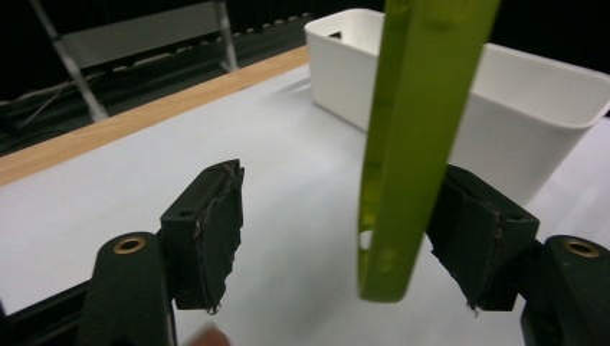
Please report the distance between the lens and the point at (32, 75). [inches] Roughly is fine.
66in.
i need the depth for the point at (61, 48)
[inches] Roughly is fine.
51in.
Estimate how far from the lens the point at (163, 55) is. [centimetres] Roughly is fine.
206cm.
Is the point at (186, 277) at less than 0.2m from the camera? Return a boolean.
True
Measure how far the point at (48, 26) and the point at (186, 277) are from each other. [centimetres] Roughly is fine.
166cm.
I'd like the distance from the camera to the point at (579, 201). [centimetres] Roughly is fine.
28cm.
